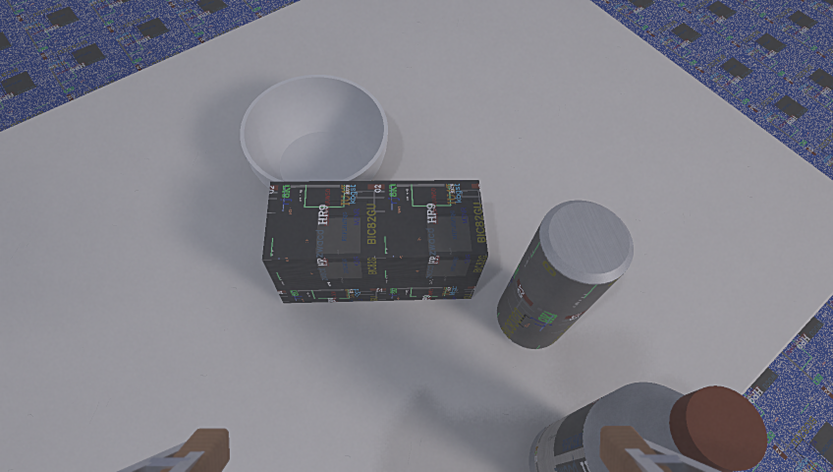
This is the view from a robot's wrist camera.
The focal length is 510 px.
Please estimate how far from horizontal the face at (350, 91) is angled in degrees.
86 degrees.
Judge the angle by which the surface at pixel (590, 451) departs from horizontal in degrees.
90 degrees.
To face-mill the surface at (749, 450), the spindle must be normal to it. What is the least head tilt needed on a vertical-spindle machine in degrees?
0 degrees.
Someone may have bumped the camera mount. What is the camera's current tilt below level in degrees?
62 degrees.
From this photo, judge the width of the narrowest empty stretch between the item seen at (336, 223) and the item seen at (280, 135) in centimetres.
1.1 cm.
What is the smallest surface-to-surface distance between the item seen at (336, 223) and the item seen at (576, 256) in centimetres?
2.1 cm.
